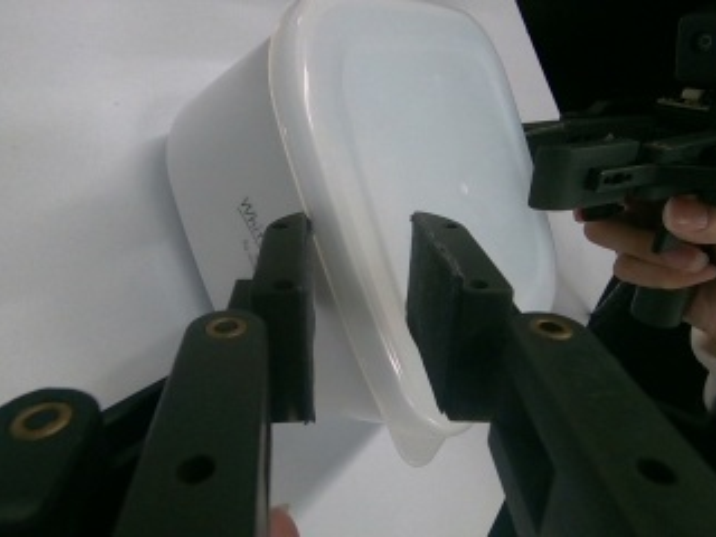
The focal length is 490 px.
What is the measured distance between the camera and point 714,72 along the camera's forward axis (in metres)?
0.226

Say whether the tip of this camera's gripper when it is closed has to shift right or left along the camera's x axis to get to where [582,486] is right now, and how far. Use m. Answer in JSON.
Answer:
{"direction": "right", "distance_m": 0.024}

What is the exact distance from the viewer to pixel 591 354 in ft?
0.214

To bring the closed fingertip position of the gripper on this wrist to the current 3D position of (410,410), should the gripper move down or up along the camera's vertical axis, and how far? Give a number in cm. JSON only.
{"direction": "down", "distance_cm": 3.4}

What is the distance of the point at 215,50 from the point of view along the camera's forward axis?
0.176m

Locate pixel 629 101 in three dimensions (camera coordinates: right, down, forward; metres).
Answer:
(0.135, -0.083, 0.249)

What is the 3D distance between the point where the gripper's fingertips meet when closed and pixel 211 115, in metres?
0.049

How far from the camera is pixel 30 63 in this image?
0.125 m

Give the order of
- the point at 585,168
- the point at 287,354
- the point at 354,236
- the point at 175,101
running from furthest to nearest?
1. the point at 585,168
2. the point at 175,101
3. the point at 354,236
4. the point at 287,354

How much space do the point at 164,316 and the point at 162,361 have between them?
0.042 ft

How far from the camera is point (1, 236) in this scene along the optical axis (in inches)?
4.34

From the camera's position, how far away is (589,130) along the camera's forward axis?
0.220m

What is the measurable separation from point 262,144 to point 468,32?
0.106 m

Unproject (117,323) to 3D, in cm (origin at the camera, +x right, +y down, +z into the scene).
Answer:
(-6.4, 1.5, 12.6)

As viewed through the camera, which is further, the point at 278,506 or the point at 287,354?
the point at 278,506

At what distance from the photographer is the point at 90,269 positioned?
12.4 cm

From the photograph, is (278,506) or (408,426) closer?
(408,426)

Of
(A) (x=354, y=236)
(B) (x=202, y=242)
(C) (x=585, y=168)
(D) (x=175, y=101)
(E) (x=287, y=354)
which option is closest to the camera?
(E) (x=287, y=354)

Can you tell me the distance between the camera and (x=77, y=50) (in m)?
0.135

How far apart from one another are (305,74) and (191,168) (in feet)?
0.160

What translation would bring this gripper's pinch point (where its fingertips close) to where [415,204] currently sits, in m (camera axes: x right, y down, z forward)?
(0.016, -0.011, 0.015)

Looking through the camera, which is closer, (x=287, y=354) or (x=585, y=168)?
(x=287, y=354)

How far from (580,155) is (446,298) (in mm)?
125

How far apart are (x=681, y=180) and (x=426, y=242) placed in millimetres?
143

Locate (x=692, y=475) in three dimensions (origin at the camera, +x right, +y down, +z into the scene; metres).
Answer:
(0.031, 0.019, 0.047)

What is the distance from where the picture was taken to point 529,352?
6.5 centimetres

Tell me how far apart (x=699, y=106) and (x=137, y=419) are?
25.7cm
